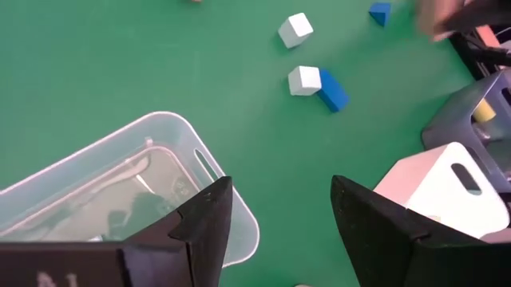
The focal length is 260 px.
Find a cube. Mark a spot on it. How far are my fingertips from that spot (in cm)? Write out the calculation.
Where the fingertips would meet: pixel (281, 191), depth: about 11.0 cm
Cube: pixel (295, 30), depth: about 33.5 cm
Ahead = object depth - fingertip depth = 33.5 - 11.0 = 22.5 cm
Right of the fingertips: about 4.0 cm
Down from the fingertips: about -17.0 cm
Total distance = sqrt(ahead^2 + right^2 + down^2) = sqrt(22.5^2 + 4.0^2 + (-17.0)^2) = 28.5 cm
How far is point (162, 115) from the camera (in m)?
0.200
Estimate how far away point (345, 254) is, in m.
0.334
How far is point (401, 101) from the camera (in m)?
0.436
